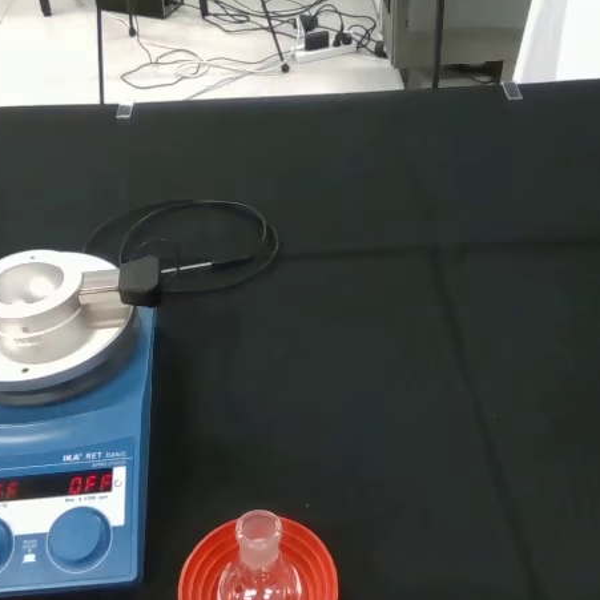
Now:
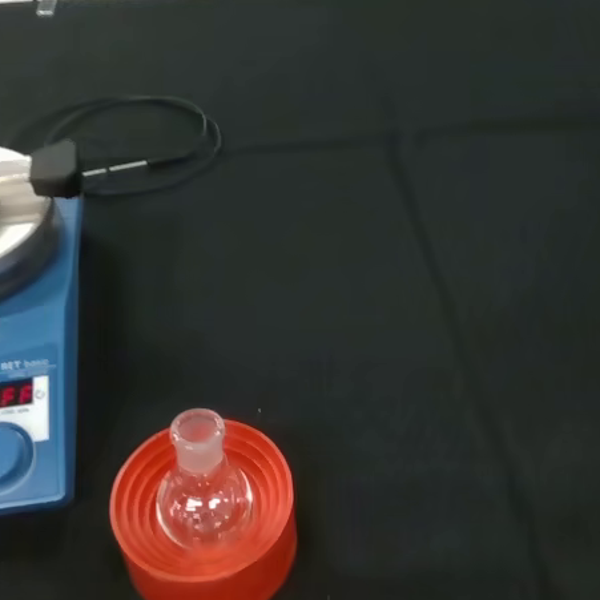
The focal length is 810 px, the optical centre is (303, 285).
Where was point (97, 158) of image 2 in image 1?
[169, 258]
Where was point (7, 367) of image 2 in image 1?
[91, 457]
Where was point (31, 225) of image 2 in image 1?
[116, 329]
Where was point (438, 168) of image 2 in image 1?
[475, 281]
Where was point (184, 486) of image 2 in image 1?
[242, 577]
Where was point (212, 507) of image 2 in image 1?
[266, 598]
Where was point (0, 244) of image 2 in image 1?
[90, 346]
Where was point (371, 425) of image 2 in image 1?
[408, 525]
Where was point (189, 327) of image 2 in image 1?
[246, 422]
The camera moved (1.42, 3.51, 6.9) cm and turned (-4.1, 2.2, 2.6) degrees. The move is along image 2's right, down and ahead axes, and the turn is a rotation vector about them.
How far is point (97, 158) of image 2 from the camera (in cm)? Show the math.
In image 1: (169, 258)
Lens distortion: small
With the camera's turn undone = (169, 258) rotated by (4.1, -2.2, -2.6) degrees = (134, 206)
Shift in y = 206 - 158 = 48 px
Pixels from centre = 206 - 285 = -79 px
Depth = (focal length * move down - pixels from centre * move ahead) / shift = (810 * 3.51 - (-79) * 6.9) / 48 = (2843.1 - (-545.1)) / 48 = 3388.2 / 48 = 70.6 cm
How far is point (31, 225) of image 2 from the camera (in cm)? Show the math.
In image 1: (116, 329)
Lens distortion: small
With the camera's turn undone = (116, 329) rotated by (4.1, -2.2, -2.6) degrees = (84, 280)
Shift in y = 280 - 225 = 55 px
Pixels from centre = 280 - 285 = -5 px
Depth = (focal length * move down - pixels from centre * move ahead) / shift = (810 * 3.51 - (-5) * 6.9) / 55 = (2843.1 - (-34.5)) / 55 = 2877.6 / 55 = 52.3 cm
